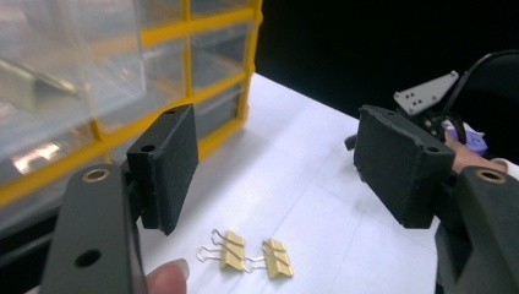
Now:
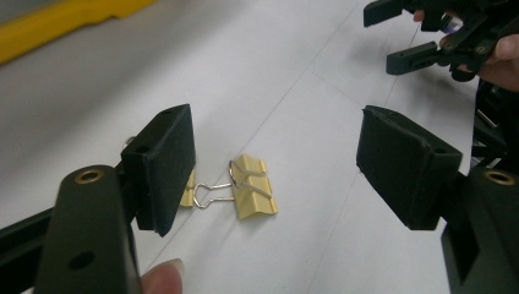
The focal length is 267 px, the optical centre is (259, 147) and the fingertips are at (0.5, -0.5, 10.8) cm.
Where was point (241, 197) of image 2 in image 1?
[270, 265]
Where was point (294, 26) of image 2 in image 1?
[302, 153]
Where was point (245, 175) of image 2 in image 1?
[272, 250]
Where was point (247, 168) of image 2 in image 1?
[273, 246]
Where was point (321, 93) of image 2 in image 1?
[321, 197]
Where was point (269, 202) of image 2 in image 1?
[288, 268]
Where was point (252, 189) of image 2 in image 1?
[276, 258]
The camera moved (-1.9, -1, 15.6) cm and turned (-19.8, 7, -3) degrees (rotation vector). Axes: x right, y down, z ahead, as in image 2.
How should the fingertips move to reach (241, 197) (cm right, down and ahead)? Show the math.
Match in image 1: (270, 265)
Lens distortion: small
Corrected for the turn = (270, 265) rotated by (19.8, -7, 3) degrees = (234, 166)
Parallax in y = 166 - 197 = -31 px
Pixels from centre = 166 - 147 = 19 px
Depth = (focal length * move down - pixels from centre * move ahead) / parallax = (267 * (-1) - 19 * 15.6) / (-31) = (-267 - 296.4) / (-31) = -563.4 / (-31) = 18.2 cm
Right of the camera = (x - centre x) * depth / focal length = (241 - 259) * 18.2 / 267 = -1.2 cm
Down from the camera = (y - centre y) * depth / focal length = (197 - 147) * 18.2 / 267 = 3.4 cm
Offset = (right, down, depth) - fingertips = (-1.2, 3.4, 18.2) - (0.5, -0.5, 10.8) = (-1.7, 3.9, 7.4) cm
Would closing now pinch that exact spot? no
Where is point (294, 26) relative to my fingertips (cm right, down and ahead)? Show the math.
Match in image 1: (302, 153)
Lens distortion: small
Corrected for the turn = (302, 153) rotated by (19.8, -7, 3) degrees = (272, 60)
Parallax in y = 60 - 26 = 34 px
Pixels from centre = 60 - 147 = -87 px
Depth = (focal length * move down - pixels from centre * move ahead) / parallax = (267 * (-1) - (-87) * 15.6) / 34 = (-267 - (-1357.2)) / 34 = 1090.2 / 34 = 32.1 cm
Right of the camera = (x - centre x) * depth / focal length = (294 - 259) * 32.1 / 267 = 4.2 cm
Down from the camera = (y - centre y) * depth / focal length = (26 - 147) * 32.1 / 267 = -14.5 cm
Offset = (right, down, depth) - fingertips = (4.2, -14.5, 32.1) - (0.5, -0.5, 10.8) = (3.7, -14.0, 21.3) cm
Would closing now pinch that exact spot? no
